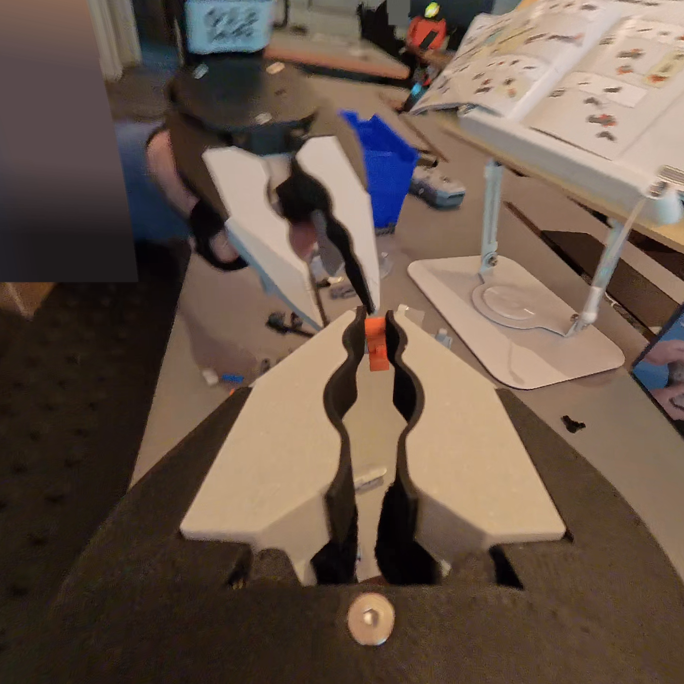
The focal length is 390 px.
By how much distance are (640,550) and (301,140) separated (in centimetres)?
21.9

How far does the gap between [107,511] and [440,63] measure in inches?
193.74

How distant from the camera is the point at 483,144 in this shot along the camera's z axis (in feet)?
1.173

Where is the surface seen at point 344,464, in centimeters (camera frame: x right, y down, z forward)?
(0.1, 2.4, 7.4)

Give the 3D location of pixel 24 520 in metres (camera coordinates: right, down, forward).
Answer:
(-0.158, 0.091, 0.210)

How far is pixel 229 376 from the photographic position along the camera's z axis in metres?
0.315

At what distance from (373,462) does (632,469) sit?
0.668 feet

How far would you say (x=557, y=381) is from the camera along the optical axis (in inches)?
13.58

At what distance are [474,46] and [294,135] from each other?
34.0 centimetres

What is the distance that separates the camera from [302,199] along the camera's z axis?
21.7 centimetres

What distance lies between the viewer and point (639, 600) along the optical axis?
5.1cm

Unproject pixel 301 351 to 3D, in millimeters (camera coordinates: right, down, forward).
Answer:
(-10, 3, 108)

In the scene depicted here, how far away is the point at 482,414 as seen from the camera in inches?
3.31

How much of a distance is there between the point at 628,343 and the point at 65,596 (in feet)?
1.640

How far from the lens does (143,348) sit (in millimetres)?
315

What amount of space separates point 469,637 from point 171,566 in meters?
0.044

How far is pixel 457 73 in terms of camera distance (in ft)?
1.331

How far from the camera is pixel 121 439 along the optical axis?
25.7 centimetres
